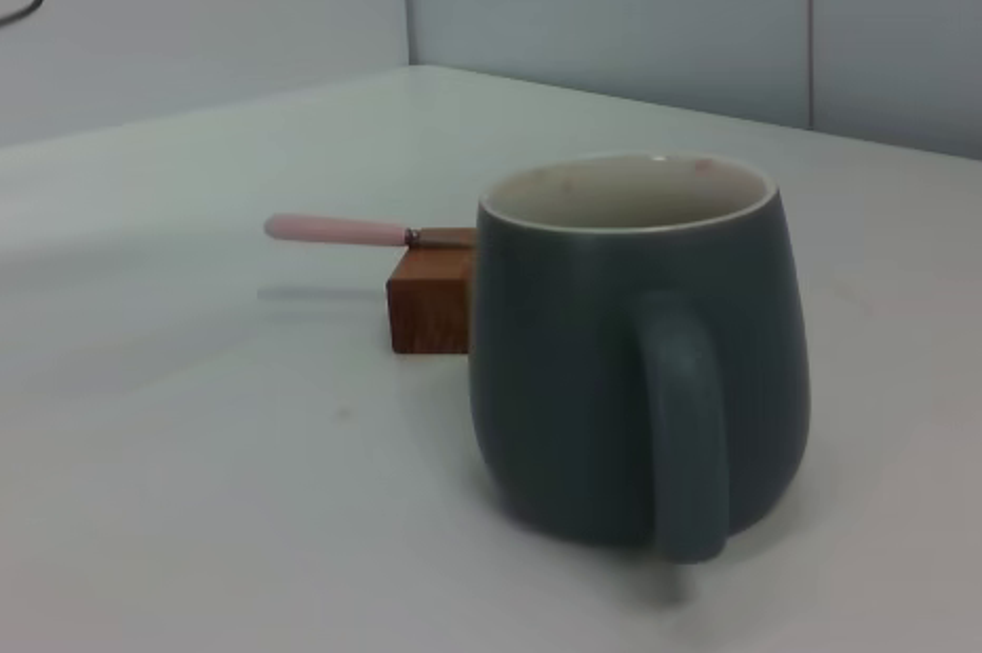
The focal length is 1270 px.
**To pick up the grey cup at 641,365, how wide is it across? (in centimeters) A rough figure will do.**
Close to 9cm.

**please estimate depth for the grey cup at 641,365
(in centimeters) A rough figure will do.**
30cm from the camera.

